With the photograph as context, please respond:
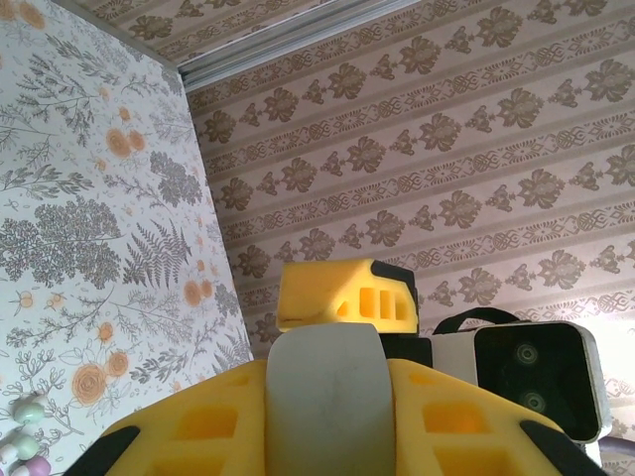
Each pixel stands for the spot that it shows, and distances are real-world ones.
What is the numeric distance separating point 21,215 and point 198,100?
0.50 meters

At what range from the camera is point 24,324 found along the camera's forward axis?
0.34m

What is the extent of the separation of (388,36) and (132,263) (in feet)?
1.89

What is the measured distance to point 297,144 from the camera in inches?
29.35

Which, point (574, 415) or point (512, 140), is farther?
point (512, 140)

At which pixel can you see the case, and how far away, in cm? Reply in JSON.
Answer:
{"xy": [328, 397], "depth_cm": 7.4}

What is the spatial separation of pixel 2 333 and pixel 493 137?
0.71 metres

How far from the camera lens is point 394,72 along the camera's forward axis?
0.69 meters

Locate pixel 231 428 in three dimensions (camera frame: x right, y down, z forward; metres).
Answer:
(-0.017, 0.036, 0.072)

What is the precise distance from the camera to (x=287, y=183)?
755mm

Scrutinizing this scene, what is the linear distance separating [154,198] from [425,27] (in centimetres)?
54.4

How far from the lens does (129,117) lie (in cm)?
55.3

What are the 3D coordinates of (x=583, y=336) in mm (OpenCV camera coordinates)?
(97, 36, 141)

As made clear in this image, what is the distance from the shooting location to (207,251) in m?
0.67

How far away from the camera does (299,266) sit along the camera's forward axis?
5.48 inches

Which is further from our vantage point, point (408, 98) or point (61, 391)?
point (408, 98)

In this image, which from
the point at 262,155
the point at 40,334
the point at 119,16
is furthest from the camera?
the point at 262,155

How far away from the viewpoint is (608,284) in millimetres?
638
